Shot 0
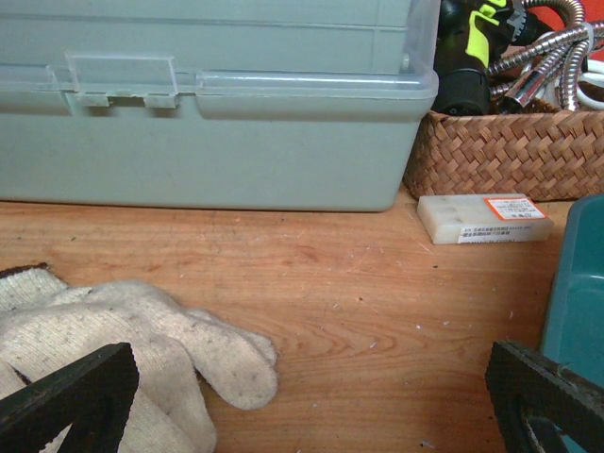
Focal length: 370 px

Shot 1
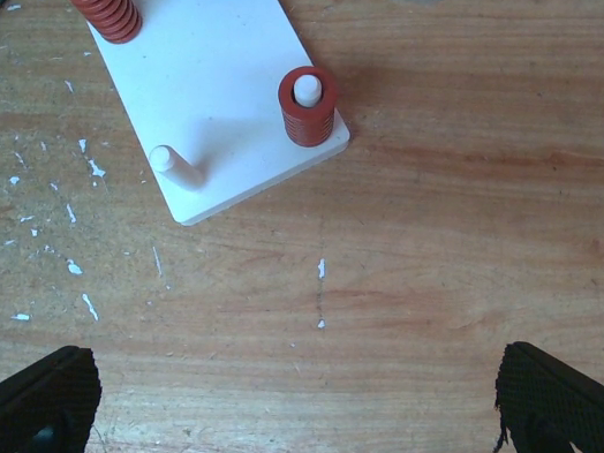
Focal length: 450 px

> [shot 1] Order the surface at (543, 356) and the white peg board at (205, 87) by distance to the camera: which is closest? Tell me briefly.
It's the surface at (543, 356).
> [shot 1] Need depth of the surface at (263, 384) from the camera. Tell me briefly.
I'd say 27.3 cm.
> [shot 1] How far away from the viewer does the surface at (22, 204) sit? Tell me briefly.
Approximately 29.1 cm.
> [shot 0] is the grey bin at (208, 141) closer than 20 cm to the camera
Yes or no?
No
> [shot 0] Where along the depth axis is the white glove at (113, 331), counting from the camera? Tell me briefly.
About 17.6 cm from the camera.
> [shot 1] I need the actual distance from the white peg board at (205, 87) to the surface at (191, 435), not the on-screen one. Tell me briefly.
Best guess: 21.4 cm.
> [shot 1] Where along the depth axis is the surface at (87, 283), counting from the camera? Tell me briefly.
It's 28.4 cm away.
